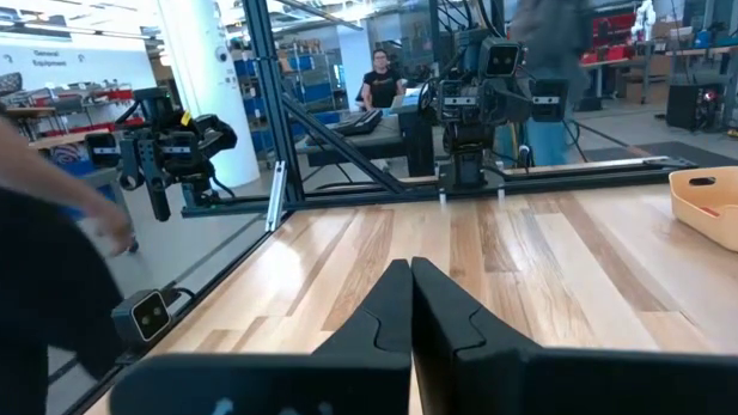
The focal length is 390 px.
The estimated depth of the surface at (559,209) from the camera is 625 millimetres.
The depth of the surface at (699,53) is 3950 millimetres.
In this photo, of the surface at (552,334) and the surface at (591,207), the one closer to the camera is the surface at (552,334).
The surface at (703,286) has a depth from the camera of 391 millimetres.
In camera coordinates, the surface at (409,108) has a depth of 1106 millimetres.
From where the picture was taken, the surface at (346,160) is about 854 millimetres away.
